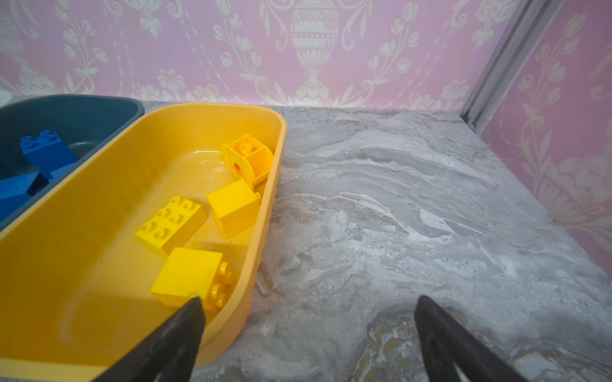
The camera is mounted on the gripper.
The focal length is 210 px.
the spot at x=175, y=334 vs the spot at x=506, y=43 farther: the spot at x=506, y=43
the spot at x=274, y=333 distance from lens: 158 millimetres
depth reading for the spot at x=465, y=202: 253 millimetres
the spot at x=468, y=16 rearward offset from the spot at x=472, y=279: 150 millimetres
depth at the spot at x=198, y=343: 97 millimetres
